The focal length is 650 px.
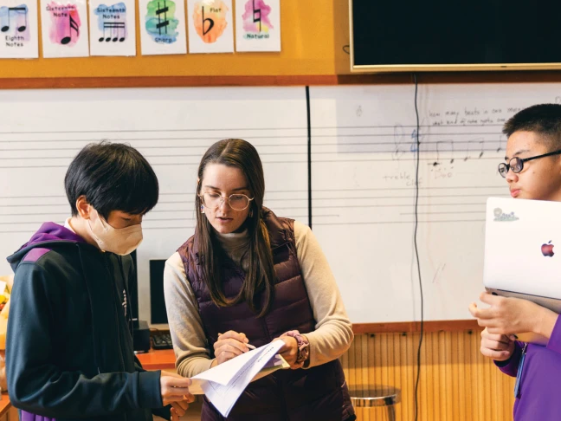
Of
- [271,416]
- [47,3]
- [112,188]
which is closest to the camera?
[112,188]

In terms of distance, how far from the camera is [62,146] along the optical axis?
2.83m

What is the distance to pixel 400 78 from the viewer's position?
297cm

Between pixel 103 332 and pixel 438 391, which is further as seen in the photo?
pixel 438 391

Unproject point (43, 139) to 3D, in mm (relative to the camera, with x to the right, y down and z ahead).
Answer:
(-1041, -314, 2819)

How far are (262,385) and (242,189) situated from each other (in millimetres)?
518

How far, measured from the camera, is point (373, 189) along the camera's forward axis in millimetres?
2980

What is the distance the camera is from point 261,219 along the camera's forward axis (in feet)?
5.88

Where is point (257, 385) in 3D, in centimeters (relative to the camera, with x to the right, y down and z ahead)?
(-6, 46, 170)

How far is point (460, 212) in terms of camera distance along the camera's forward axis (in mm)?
3028

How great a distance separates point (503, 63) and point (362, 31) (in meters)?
0.64

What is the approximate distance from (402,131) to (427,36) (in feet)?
1.38

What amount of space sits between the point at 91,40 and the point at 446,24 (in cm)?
156

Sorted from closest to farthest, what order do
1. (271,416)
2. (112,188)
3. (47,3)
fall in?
(112,188) → (271,416) → (47,3)

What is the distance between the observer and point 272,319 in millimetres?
1733

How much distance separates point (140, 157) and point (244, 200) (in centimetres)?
40

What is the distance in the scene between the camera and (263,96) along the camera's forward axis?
9.54ft

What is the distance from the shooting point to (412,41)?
2.87 metres

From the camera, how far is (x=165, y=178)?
9.48 ft

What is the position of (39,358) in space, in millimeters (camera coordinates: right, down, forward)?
(-465, 285, 1235)

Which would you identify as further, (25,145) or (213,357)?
(25,145)

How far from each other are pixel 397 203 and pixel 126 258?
1.24 meters

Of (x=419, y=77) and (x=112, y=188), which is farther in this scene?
(x=419, y=77)
